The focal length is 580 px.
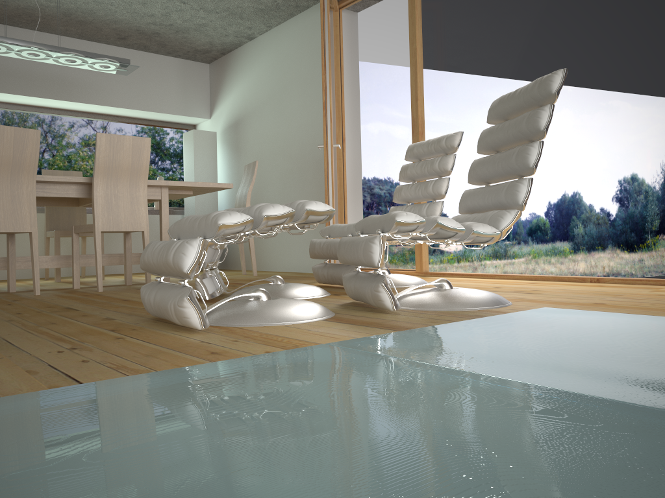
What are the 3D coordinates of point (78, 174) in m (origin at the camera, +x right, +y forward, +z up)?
(-2.42, 5.47, 0.55)

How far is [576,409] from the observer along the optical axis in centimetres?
92

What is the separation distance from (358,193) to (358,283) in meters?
3.04

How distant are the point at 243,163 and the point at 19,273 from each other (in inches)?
96.5

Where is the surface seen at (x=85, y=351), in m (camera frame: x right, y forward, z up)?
(-0.66, 1.55, -0.32)

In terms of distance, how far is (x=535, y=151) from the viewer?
2319 mm

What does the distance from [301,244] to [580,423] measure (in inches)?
183

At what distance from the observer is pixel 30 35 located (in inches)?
223

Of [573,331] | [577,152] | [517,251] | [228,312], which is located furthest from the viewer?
[517,251]

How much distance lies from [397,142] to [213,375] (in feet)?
63.3

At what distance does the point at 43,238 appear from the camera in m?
5.68

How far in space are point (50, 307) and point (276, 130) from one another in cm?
338

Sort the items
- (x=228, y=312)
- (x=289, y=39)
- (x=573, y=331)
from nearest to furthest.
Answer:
(x=573, y=331)
(x=228, y=312)
(x=289, y=39)

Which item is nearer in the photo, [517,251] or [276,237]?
[517,251]

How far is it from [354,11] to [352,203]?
1.81m

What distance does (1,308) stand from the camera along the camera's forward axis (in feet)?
9.00

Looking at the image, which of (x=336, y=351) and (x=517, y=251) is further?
(x=517, y=251)

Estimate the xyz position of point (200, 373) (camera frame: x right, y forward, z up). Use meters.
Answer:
(-0.29, 1.24, -0.31)

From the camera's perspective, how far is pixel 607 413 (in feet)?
2.93

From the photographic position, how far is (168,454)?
766 millimetres

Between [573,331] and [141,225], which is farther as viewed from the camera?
[141,225]

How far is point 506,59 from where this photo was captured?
386cm

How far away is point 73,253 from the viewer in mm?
3993
